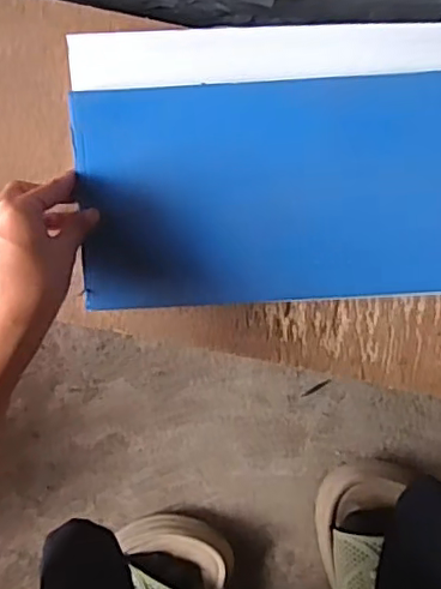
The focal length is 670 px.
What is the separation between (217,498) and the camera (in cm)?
57.5

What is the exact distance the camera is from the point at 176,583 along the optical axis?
1.798ft

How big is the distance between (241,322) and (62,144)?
0.183 m

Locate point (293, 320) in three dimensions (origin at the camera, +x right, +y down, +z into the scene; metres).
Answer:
(0.054, 0.020, 0.500)

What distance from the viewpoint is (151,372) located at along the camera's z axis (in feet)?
1.865

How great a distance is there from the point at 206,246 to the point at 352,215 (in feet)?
0.358

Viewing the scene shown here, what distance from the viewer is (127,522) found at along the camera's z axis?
570mm

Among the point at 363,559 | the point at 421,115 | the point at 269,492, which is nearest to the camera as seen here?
the point at 421,115

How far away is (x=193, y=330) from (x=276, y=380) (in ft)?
0.354

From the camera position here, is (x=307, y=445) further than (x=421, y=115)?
Yes

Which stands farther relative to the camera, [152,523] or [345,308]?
[152,523]

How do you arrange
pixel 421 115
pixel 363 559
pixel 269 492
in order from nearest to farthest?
1. pixel 421 115
2. pixel 363 559
3. pixel 269 492

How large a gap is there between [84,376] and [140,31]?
0.908ft

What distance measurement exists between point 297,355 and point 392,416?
129 millimetres

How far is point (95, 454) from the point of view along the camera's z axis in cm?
56.6

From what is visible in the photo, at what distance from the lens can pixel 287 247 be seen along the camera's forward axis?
49.4cm

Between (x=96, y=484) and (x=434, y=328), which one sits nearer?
(x=434, y=328)

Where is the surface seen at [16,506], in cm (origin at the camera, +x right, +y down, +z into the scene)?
(-17.7, 18.5, 57.1)

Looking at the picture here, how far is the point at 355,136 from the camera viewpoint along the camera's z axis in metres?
0.482

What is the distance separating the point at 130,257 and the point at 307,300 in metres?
0.135

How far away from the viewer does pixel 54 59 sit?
477mm

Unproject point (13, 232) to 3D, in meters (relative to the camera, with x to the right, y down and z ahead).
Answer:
(-0.124, -0.037, 0.398)

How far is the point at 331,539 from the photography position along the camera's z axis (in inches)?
21.80
